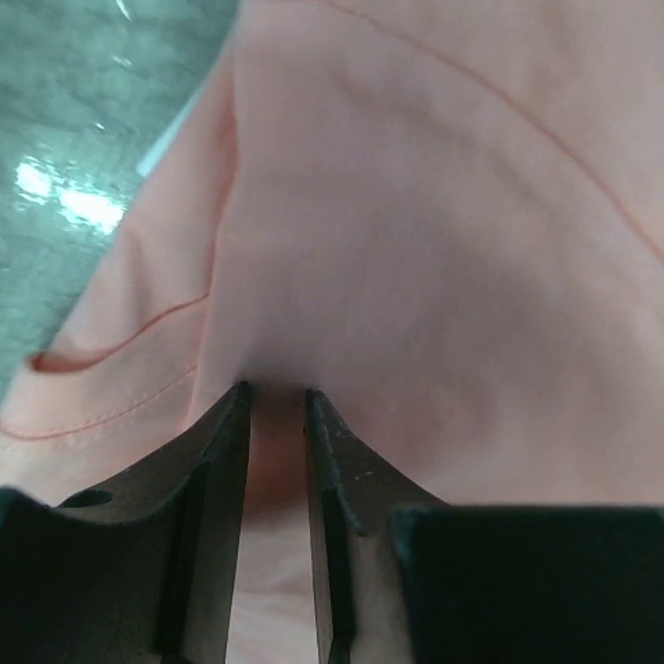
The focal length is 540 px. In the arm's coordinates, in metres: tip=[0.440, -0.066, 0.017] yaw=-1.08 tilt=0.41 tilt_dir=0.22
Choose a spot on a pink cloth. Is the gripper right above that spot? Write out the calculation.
Pink cloth: pixel (455, 215)
Where the gripper would land: (276, 394)
Offset right in the picture ≈ 0.045 m
Offset up in the picture ≈ 0.050 m
Picture right, in the arm's axes = (cos(yaw), sin(yaw)) = (cos(-1.08), sin(-1.08)) = (0.471, -0.882)
Picture up, in the arm's axes = (-sin(yaw), cos(yaw)) = (0.882, 0.471)
Move = offset right · picture right + offset up · picture up = 0.045 · (0.471, -0.882) + 0.050 · (0.882, 0.471) = (0.065, -0.016) m
Goal = tip + move = (0.440, -0.066) + (0.065, -0.016) = (0.505, -0.082) m
Length of the move = √(0.065² + (-0.016)²) = 0.067 m
Lined up (within 0.02 m)? 0.067 ≥ 0.02, so no
